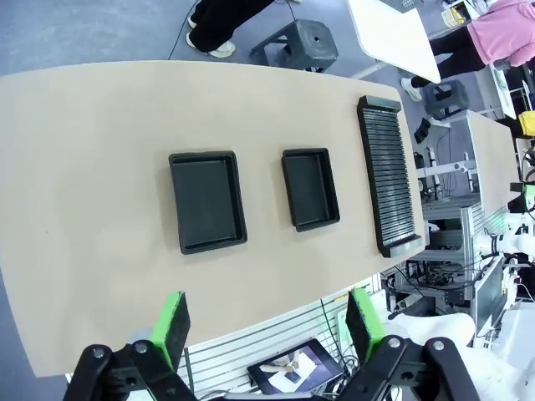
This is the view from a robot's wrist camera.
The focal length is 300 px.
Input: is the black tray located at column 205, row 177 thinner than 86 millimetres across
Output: No.
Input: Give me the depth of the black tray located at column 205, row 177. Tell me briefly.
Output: 599 millimetres.
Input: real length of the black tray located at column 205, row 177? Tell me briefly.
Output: About 187 millimetres.
